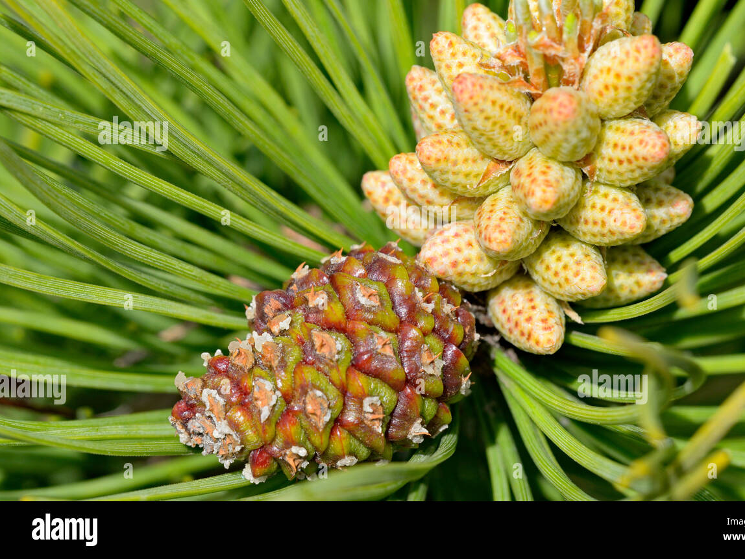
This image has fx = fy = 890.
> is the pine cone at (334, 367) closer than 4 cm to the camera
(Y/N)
N
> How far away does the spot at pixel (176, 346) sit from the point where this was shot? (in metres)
Approx. 0.108 m
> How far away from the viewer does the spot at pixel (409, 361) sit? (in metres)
Approx. 0.084 m
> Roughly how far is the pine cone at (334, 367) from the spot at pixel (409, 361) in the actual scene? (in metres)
Approx. 0.007 m
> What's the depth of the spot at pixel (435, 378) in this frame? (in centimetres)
Approx. 8.4 cm
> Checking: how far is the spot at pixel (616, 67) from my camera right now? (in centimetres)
Approx. 8.0 cm
